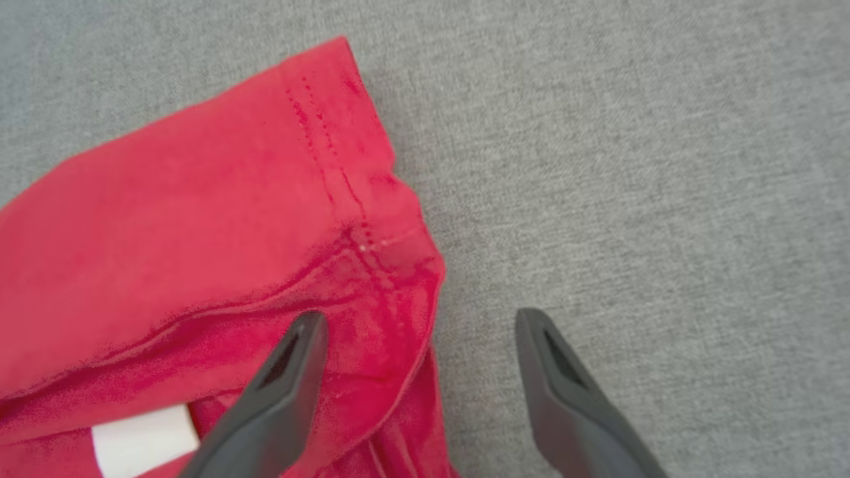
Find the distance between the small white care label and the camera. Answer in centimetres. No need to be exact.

12

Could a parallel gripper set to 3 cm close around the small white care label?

yes

